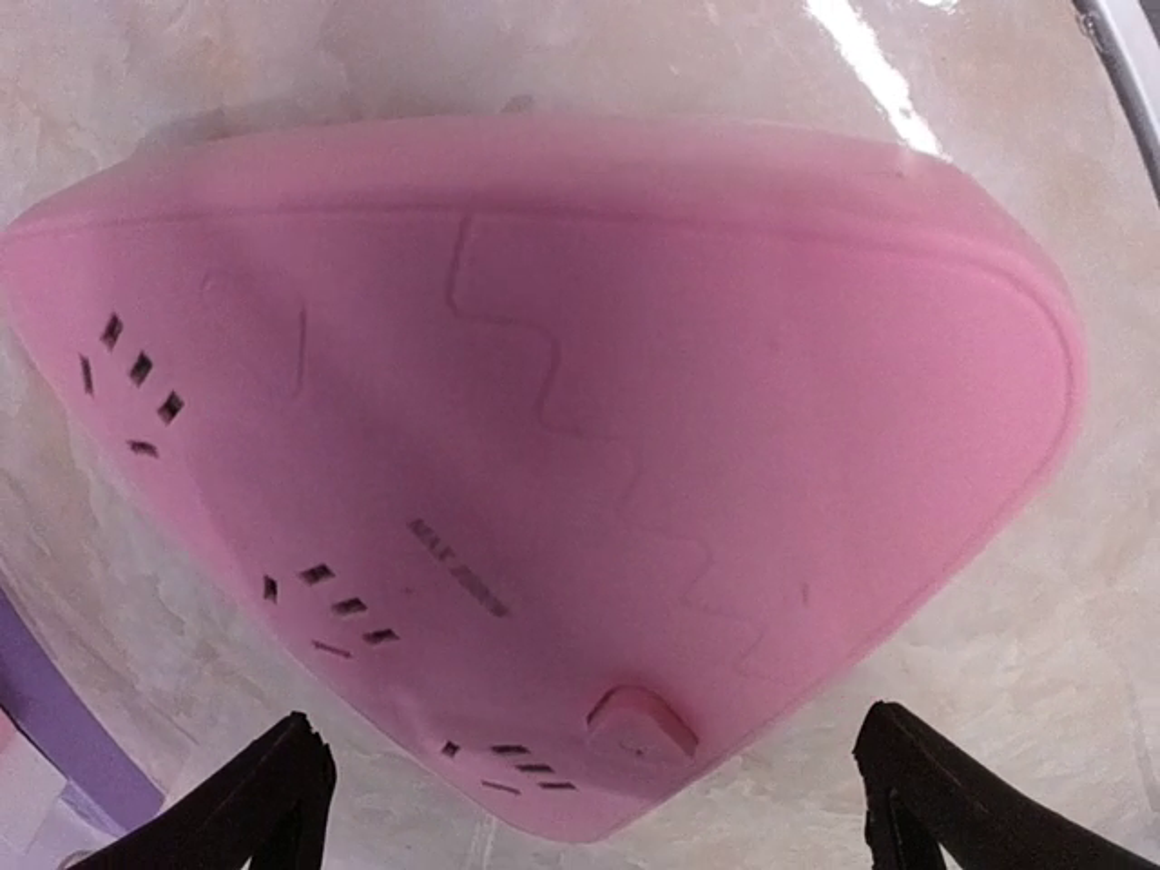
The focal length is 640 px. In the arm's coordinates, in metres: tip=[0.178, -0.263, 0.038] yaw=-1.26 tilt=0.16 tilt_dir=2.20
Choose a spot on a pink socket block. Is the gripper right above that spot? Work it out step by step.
Pink socket block: at (582, 419)
Going straight down, the gripper lands at: (589, 753)
Gap right in the image ≈ 0.002 m
Gap up in the image ≈ 0.065 m
Image right, in the arm's axes = (cos(yaw), sin(yaw)) = (cos(-1.26), sin(-1.26)) = (0.306, -0.952)
Image up, in the arm's axes = (-sin(yaw), cos(yaw)) = (0.952, 0.306)
Move = gap right × image right + gap up × image up = 0.002 × (0.306, -0.952) + 0.065 × (0.952, 0.306) = (0.062, 0.018) m
New position = tip + move = (0.178, -0.263) + (0.062, 0.018) = (0.240, -0.245) m
Distance to move = √(0.062² + 0.018²) = 0.065 m
Lined up (within 0.02 m)? 0.065 ≥ 0.02, so no
